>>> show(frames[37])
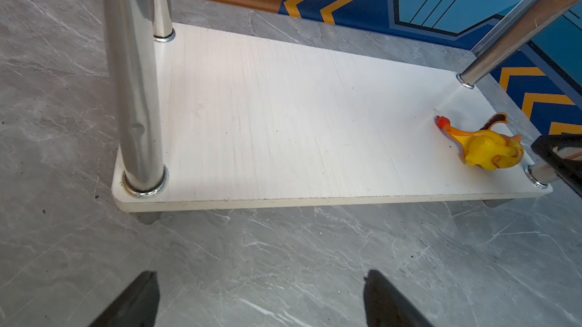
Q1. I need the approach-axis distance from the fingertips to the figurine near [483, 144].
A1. roughly 195mm

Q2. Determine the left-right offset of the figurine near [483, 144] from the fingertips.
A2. 250mm right

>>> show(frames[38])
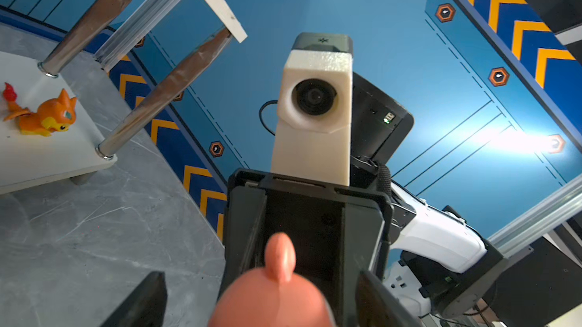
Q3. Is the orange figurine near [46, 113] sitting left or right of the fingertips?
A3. left

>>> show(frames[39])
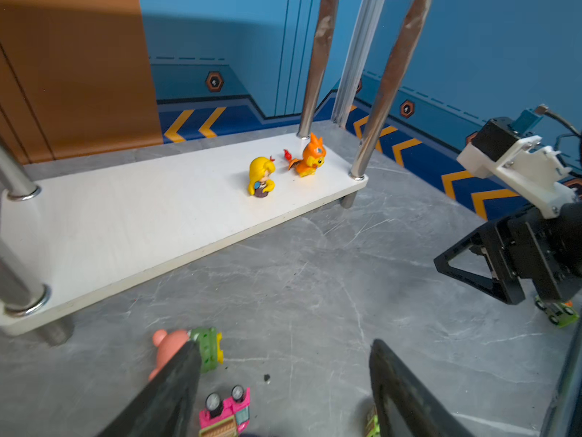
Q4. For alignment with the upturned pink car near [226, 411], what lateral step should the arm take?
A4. 51mm left

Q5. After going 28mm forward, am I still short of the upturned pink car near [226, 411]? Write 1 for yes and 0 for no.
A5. 1

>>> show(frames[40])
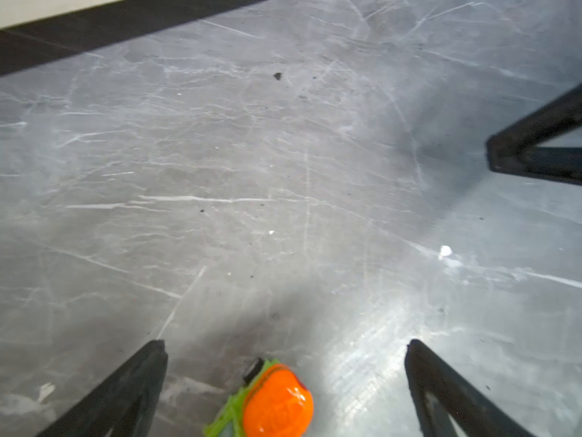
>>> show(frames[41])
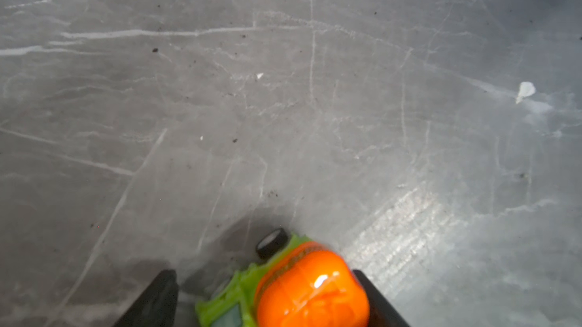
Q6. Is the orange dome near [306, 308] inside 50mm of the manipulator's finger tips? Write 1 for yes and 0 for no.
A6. 1

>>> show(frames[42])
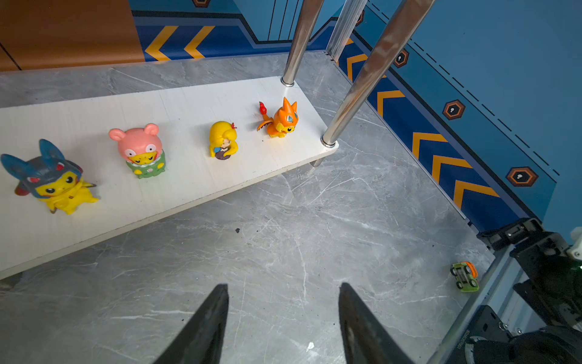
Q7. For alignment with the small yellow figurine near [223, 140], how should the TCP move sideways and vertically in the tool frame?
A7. 77mm left / 8mm up

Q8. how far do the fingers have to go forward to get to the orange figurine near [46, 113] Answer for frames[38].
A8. roughly 236mm

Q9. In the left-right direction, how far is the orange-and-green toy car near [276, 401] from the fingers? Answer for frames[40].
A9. 3mm left

